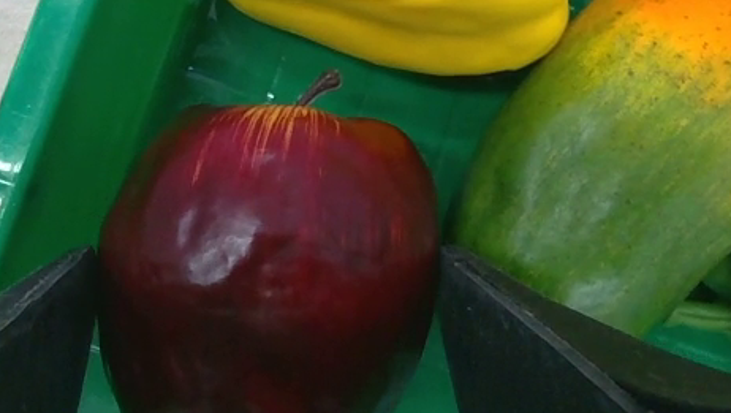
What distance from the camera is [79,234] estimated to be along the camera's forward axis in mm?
163

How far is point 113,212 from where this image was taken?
0.134m

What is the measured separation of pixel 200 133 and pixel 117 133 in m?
0.046

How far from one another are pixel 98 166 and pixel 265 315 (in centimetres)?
6.7

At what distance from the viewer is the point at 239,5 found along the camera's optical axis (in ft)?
0.554

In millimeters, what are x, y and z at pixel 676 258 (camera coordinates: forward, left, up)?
(156, -65, -11)

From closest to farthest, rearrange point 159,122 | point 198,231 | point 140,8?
point 198,231
point 140,8
point 159,122

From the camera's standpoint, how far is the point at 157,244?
12.2 centimetres

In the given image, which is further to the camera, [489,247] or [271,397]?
[489,247]

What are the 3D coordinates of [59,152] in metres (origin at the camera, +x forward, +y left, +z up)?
(0.136, 0.064, 0.011)

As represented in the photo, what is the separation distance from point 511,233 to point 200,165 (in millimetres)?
71

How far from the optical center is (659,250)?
15.5 centimetres

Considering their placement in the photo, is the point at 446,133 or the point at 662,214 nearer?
the point at 662,214

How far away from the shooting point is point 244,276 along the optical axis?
11.8 cm

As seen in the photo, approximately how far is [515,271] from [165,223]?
0.077 m

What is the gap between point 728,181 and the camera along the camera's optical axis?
153 millimetres

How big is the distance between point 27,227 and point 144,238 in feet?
0.099

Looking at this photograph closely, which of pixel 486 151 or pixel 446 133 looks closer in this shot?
pixel 486 151

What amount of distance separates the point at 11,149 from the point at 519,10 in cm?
10.6

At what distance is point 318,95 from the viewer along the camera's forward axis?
0.636 ft

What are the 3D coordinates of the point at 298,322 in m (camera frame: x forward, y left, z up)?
(0.120, 0.012, -0.020)

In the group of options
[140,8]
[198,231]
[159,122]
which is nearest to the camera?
[198,231]

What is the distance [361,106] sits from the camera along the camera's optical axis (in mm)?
195
